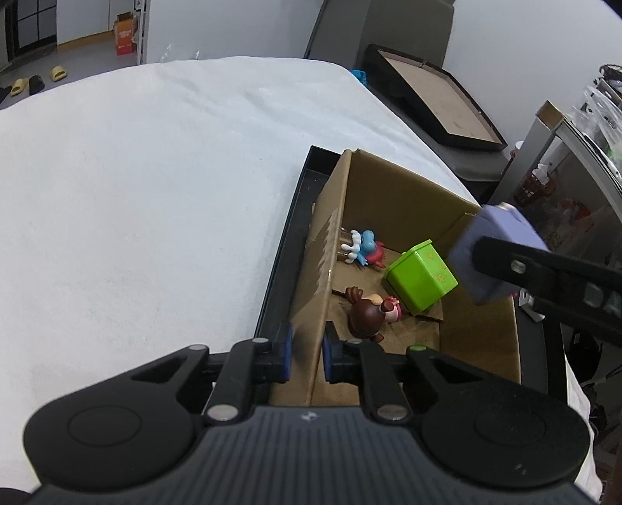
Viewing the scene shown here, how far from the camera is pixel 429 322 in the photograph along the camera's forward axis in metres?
0.248

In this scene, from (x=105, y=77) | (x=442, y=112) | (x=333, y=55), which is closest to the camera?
(x=105, y=77)

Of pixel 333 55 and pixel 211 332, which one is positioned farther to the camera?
pixel 333 55

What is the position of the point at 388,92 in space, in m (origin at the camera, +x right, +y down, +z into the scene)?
(0.190, -0.395, 0.583)

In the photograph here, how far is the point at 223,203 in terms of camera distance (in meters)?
0.263

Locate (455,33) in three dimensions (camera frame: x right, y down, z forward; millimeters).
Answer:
(492, -755, 646)

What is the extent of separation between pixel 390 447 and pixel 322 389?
14.8cm

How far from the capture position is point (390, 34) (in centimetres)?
59.0

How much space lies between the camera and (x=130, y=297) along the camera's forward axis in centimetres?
19.0

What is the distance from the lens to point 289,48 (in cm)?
124.4

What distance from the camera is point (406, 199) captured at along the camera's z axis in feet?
0.750

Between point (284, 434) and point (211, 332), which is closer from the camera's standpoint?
point (284, 434)

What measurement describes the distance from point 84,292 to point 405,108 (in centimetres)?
65.8

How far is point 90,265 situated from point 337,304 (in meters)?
0.210

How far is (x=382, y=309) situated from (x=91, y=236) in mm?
253

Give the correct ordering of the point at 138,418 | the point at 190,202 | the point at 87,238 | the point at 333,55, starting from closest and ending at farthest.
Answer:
the point at 138,418, the point at 87,238, the point at 190,202, the point at 333,55

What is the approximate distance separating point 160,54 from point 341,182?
53.04 inches

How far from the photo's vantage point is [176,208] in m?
0.245

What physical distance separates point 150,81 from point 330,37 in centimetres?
117.2

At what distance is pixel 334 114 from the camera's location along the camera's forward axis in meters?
0.416

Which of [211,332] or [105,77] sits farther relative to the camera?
[105,77]

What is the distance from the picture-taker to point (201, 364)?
0.282ft

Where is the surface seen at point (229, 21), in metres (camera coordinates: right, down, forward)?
(-0.360, -1.102, 0.964)
